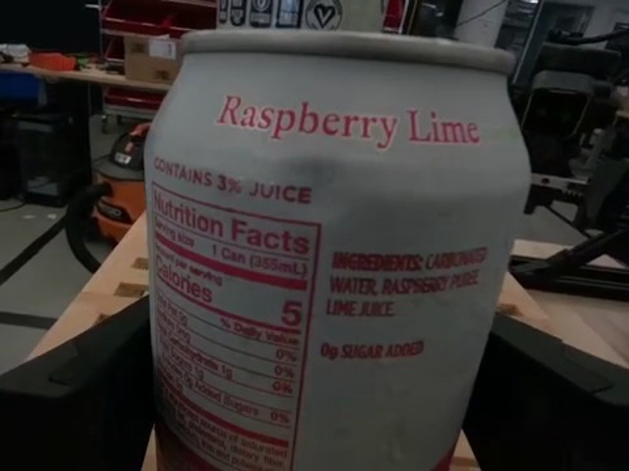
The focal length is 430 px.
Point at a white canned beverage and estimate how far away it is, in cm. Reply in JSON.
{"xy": [338, 162], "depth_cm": 5.5}
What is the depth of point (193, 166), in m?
0.061
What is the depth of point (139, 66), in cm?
232.2
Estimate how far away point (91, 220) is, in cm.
216.8
